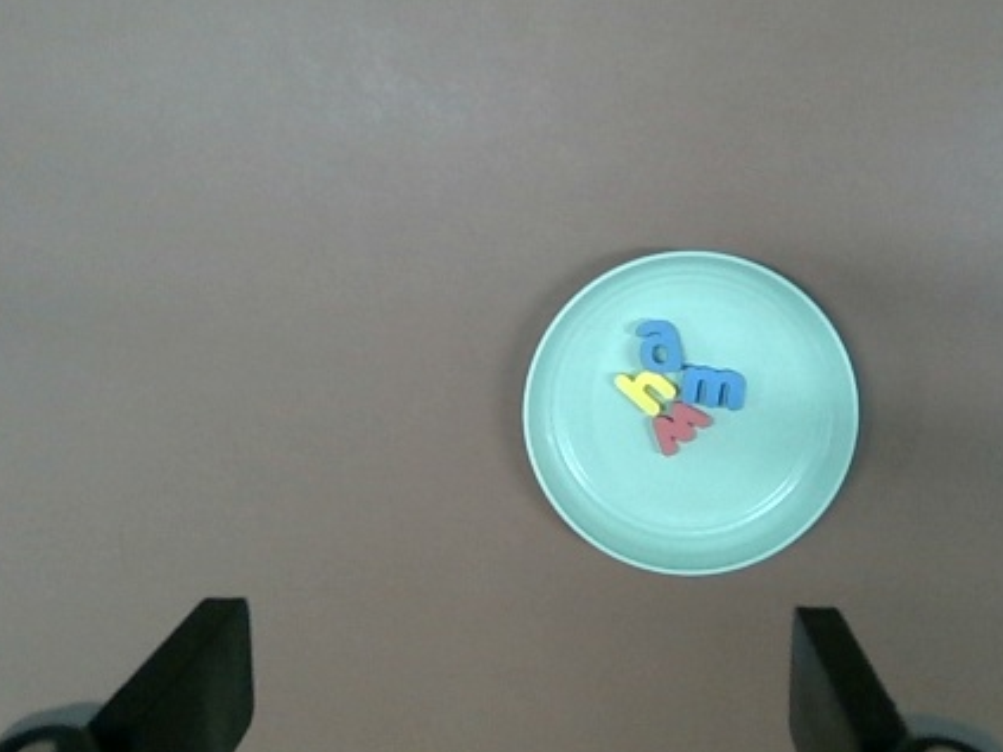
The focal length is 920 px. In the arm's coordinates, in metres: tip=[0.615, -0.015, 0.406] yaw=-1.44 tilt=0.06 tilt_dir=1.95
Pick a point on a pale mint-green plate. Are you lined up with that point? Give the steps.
Pale mint-green plate: at (707, 508)
Going straight down, the gripper lands at: (601, 336)
Error right in the image ≈ 0.064 m
Error up in the image ≈ -0.111 m
Image right, in the arm's axes = (cos(yaw), sin(yaw)) = (cos(-1.44), sin(-1.44)) = (0.130, -0.991)
Image up, in the arm's axes = (-sin(yaw), cos(yaw)) = (0.991, 0.130)
Move = error right × image right + error up × image up = 0.064 × (0.130, -0.991) + (-0.111) × (0.991, 0.130) = (-0.102, -0.078) m
Target = tip + move = (0.615, -0.015) + (-0.102, -0.078) = (0.513, -0.093) m
Length of the move = √((-0.102)² + (-0.078)²) = 0.128 m
Lined up (within 0.02 m)? 0.128 ≥ 0.02, so no
